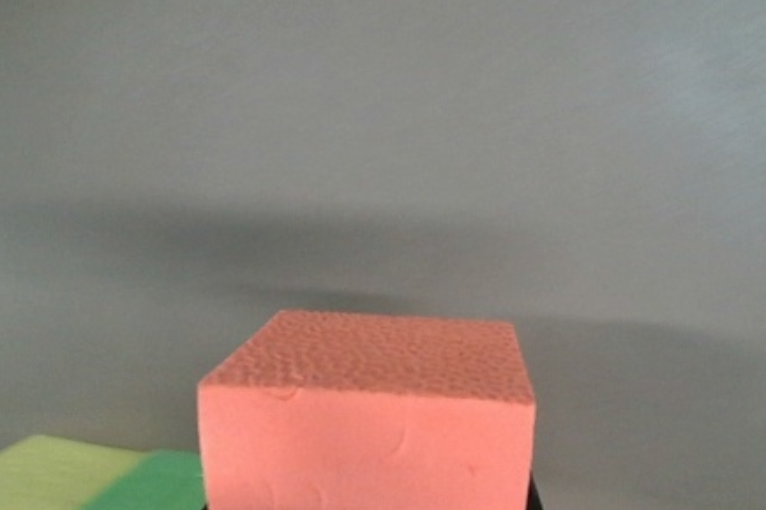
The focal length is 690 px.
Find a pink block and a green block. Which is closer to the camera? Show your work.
Pink block: at (367, 440), depth: about 11.2 cm
Green block: at (156, 502), depth: about 25.8 cm
Comparison: 11.2 < 25.8
Answer: pink block
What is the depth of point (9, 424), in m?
0.312
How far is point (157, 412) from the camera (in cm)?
29.7
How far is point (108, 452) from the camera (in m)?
0.300
